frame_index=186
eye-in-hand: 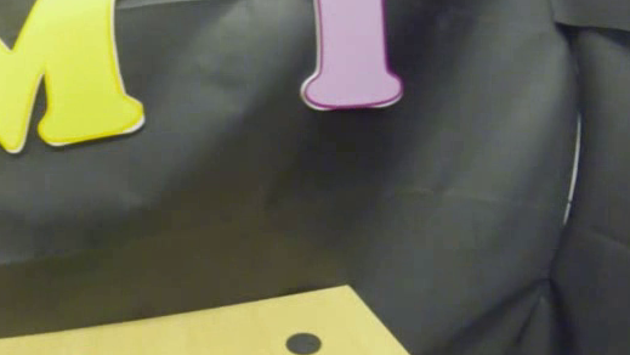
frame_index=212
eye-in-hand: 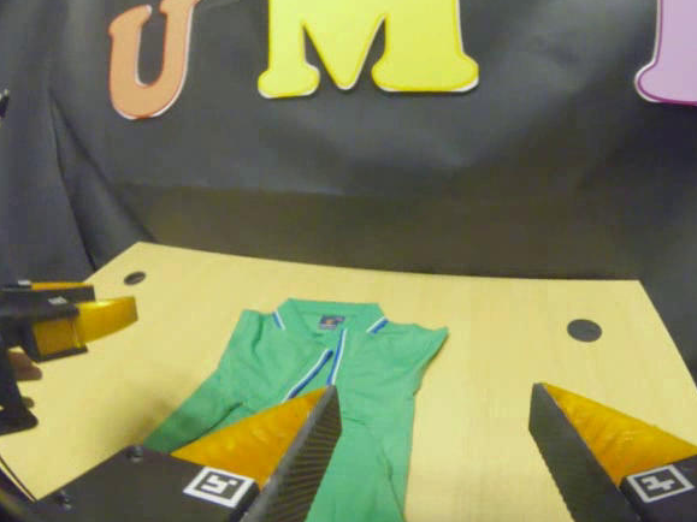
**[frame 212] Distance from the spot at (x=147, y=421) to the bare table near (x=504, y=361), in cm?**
About 47.6 cm

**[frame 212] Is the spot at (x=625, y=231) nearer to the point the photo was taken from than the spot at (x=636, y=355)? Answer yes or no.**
No

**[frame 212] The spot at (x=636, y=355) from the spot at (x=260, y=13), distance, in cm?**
About 81.8 cm

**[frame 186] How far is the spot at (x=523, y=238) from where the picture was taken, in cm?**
About 63.9 cm

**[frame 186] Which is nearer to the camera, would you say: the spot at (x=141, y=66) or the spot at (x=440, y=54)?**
The spot at (x=141, y=66)

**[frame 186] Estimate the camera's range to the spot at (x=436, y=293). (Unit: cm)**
About 66.7 cm

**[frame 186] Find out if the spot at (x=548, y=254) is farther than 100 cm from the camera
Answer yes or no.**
No

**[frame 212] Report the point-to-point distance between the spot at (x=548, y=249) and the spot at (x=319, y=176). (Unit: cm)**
About 39.3 cm

